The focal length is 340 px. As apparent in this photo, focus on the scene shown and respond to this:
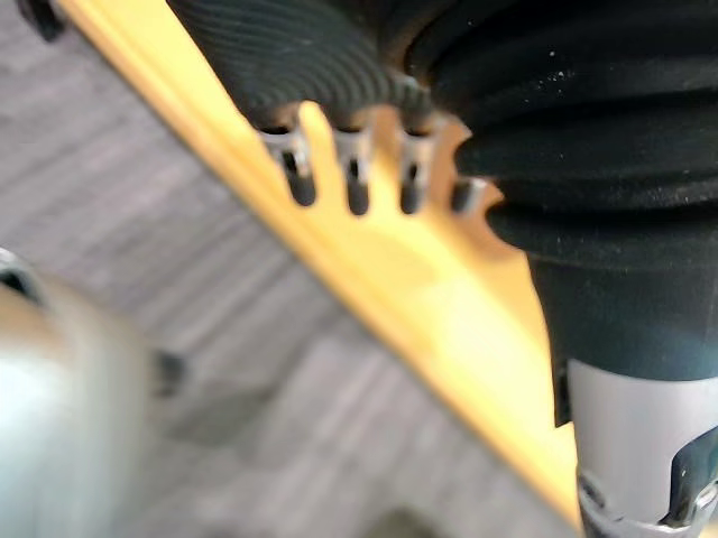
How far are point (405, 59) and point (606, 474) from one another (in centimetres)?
10.9

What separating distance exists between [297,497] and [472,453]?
0.311 metres

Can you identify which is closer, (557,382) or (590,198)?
(590,198)

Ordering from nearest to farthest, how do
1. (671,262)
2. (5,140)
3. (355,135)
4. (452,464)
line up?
1. (671,262)
2. (355,135)
3. (5,140)
4. (452,464)

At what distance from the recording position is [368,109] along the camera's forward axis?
0.102 metres

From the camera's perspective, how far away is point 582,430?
8.5 centimetres

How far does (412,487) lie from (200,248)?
1.607ft

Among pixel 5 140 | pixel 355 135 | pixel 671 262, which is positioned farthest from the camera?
pixel 5 140

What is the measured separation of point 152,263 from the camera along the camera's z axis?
0.448 m

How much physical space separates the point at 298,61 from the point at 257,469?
19.87 inches

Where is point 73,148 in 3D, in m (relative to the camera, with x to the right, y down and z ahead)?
(-0.378, -0.169, 0.433)

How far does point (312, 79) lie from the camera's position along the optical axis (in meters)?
0.089

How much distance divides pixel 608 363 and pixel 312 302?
0.479 meters

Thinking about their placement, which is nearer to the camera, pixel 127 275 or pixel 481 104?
pixel 481 104

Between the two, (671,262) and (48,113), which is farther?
(48,113)

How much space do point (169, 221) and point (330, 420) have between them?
14.37 inches

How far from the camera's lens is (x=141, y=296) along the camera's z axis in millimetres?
438

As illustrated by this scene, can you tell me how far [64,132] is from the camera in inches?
16.99

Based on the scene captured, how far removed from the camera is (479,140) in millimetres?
67

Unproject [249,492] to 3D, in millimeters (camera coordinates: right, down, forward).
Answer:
(-158, 281, 451)

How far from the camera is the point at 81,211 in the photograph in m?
0.426

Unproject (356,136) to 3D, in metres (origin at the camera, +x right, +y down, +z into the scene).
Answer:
(-0.005, -0.055, 0.130)

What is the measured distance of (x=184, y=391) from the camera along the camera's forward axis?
1.440 feet
